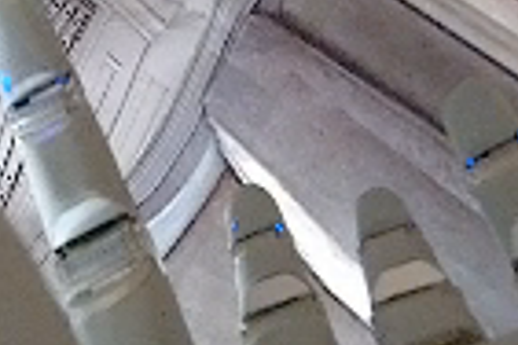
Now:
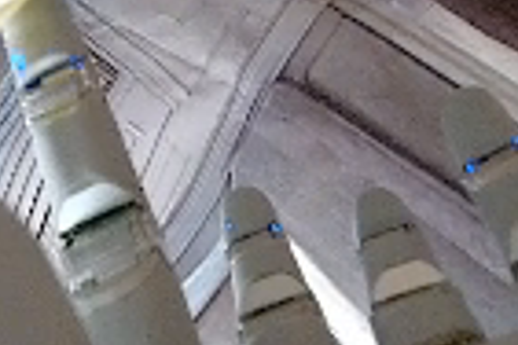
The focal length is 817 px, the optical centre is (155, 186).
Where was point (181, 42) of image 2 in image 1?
out of view
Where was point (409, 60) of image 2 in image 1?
out of view
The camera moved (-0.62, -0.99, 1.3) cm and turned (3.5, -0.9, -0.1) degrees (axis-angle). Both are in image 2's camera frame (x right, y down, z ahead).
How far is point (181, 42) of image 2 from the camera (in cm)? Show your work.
Same point in image 1: out of view, so can't triangulate
Depth ≈ 58.8 cm
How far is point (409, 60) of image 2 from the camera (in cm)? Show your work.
Same point in image 1: out of view, so can't triangulate
Depth ≈ 50.2 cm
